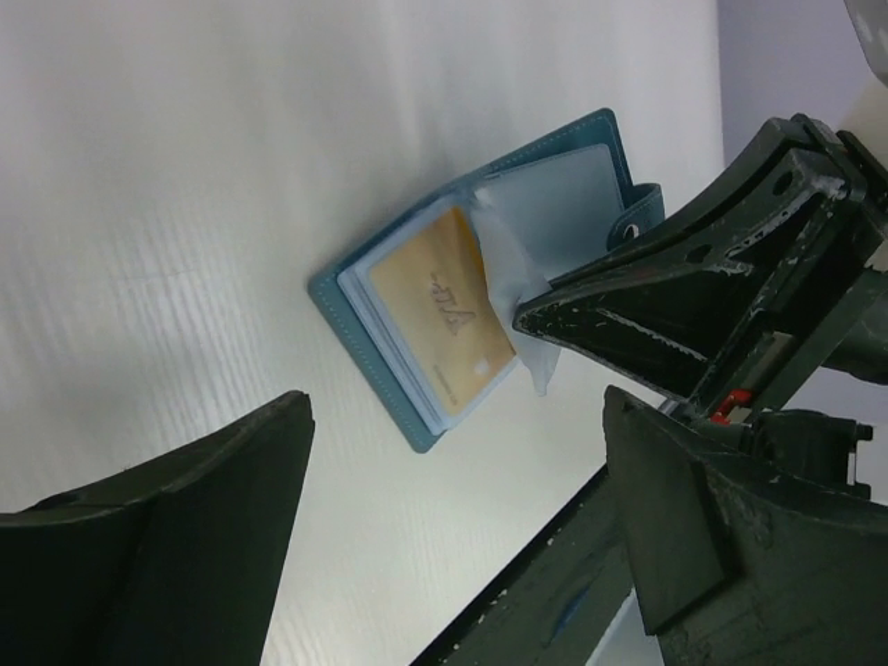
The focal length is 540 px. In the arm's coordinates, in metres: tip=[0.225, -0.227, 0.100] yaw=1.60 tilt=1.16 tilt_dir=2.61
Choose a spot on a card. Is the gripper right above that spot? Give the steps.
Card: at (430, 285)
Going straight down, the gripper lands at: (280, 387)
Error right in the image: about 0.064 m
Error up in the image: about 0.042 m
Image right, in the arm's axes = (cos(yaw), sin(yaw)) = (cos(1.60), sin(1.60)) = (-0.029, 1.000)
Image up, in the arm's axes = (-sin(yaw), cos(yaw)) = (-1.000, -0.029)
Move = error right * image right + error up * image up = 0.064 * (-0.029, 1.000) + 0.042 * (-1.000, -0.029) = (-0.044, 0.063) m
Target = tip + move = (0.225, -0.227) + (-0.044, 0.063) = (0.181, -0.164) m
Length of the move = sqrt((-0.044)^2 + 0.063^2) = 0.077 m
Lined up (within 0.02 m)? 0.077 >= 0.02, so no
